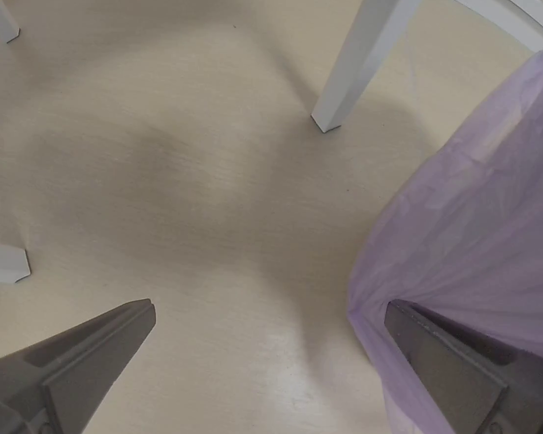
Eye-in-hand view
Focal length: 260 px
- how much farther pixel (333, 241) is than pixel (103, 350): 0.158 m
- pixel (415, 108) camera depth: 0.277 m
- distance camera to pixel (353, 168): 0.242 m
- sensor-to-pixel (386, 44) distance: 0.136 m
